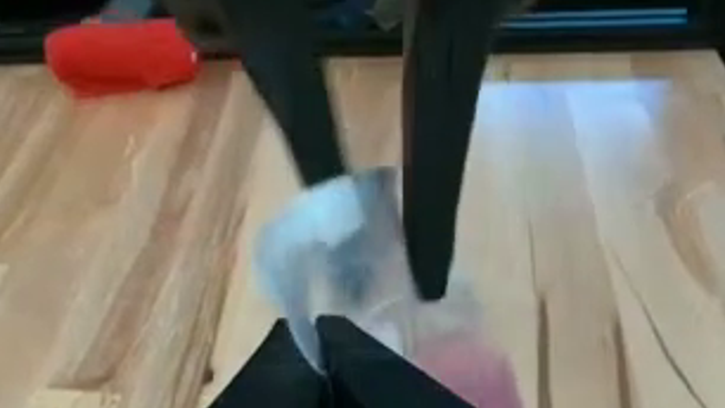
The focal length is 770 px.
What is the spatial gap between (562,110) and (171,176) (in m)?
0.25

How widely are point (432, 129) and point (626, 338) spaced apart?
0.25 metres

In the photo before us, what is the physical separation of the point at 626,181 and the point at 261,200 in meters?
0.20

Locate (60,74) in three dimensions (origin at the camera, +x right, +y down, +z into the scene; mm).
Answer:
(-225, -97, 544)

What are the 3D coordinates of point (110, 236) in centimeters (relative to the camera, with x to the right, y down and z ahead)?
(-14.7, 1.9, 42.8)

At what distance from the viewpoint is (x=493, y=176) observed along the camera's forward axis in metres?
0.46

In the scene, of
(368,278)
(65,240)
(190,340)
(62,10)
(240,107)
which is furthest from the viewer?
(240,107)

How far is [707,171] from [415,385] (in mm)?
424

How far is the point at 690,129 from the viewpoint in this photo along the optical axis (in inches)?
19.44

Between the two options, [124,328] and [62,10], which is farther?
[124,328]

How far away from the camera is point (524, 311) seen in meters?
0.38

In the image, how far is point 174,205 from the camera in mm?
449

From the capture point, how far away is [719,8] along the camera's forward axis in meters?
0.54

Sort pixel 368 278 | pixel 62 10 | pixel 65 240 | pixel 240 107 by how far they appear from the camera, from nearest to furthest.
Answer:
pixel 368 278 → pixel 62 10 → pixel 65 240 → pixel 240 107

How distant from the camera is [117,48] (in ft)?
1.75

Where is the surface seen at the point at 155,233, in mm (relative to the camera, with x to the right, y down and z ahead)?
(-120, 17, 430)

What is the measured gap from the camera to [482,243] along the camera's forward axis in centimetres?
42.1

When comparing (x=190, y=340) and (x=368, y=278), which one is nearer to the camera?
(x=368, y=278)

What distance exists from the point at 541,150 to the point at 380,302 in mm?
353

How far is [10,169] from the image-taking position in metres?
0.48

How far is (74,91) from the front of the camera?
0.56 metres

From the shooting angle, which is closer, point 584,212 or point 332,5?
point 584,212

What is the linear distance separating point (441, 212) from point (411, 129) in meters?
0.02
